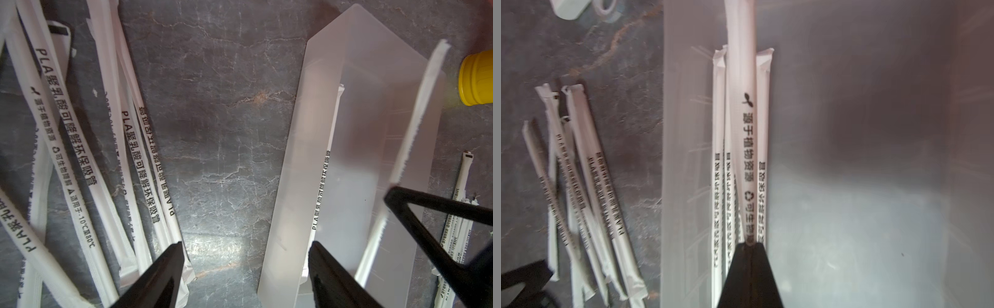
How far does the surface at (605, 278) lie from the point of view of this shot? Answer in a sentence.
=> From the lens, the surface at (605, 278) is about 25.9 cm away.
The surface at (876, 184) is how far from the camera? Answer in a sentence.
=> The surface at (876, 184) lies at roughly 14.1 cm from the camera.
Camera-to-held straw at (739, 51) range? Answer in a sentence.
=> The camera sees the held straw at (739, 51) at a depth of 8.3 cm.
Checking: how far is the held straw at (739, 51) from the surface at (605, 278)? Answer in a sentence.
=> The segment joining the held straw at (739, 51) and the surface at (605, 278) has a length of 29.8 cm.
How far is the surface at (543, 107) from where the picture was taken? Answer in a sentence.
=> The distance from the camera to the surface at (543, 107) is 29.2 cm.
